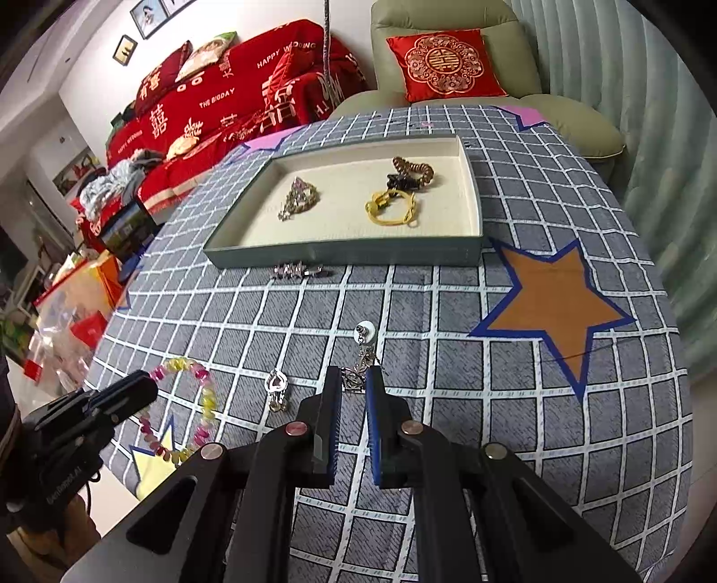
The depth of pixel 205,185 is 0.513 m.
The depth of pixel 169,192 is 1.255 m.
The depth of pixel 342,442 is 0.170 m.
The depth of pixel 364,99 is 0.748 m.
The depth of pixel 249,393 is 0.208 m.
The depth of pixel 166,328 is 0.283 m.
